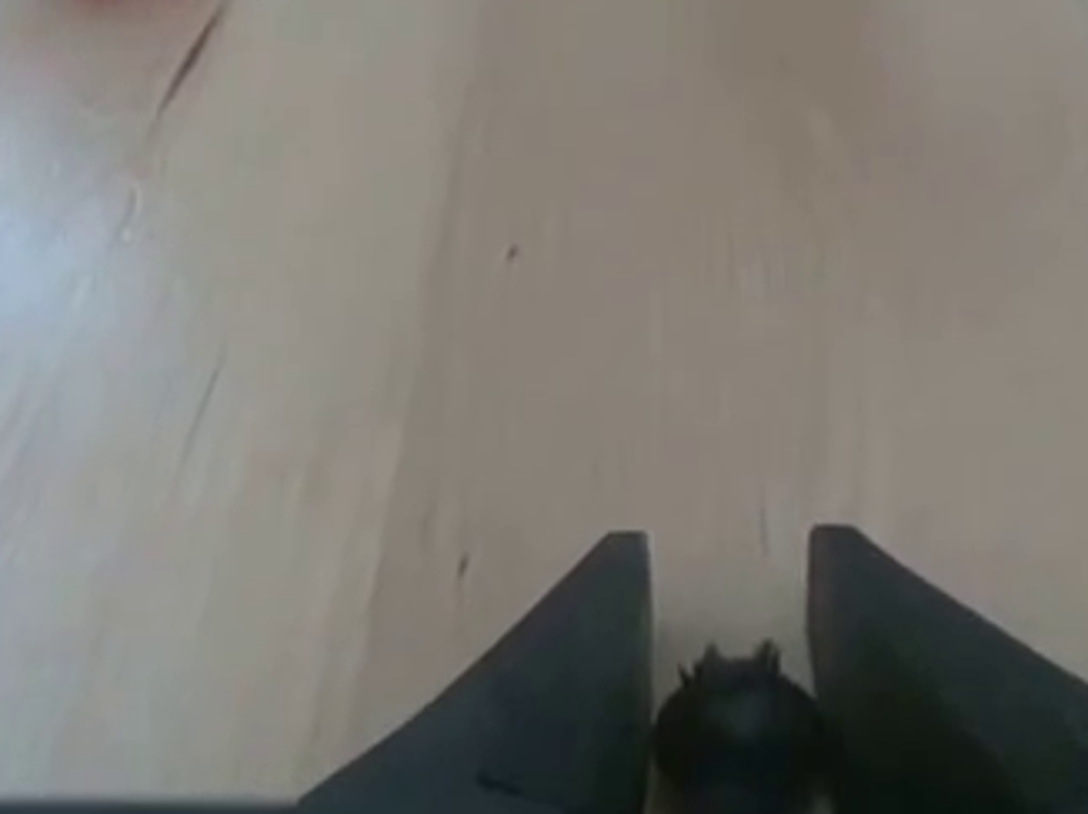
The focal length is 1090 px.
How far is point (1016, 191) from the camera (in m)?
0.131
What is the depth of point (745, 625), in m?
0.098
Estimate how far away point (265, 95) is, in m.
0.151
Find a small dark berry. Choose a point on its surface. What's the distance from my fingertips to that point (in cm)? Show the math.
Where the fingertips would meet: pixel (732, 620), depth ≈ 10.9 cm
Small dark berry: pixel (739, 745), depth ≈ 8.7 cm
Ahead = object depth − fingertip depth = 8.7 − 10.9 = -2.2 cm
Right of the fingertips ≈ -0.2 cm
Down from the fingertips ≈ 0.6 cm
Straight-line distance = √(ahead² + right² + down²) = √((-2.2)² + (-0.2)² + 0.6²) = 2.3 cm
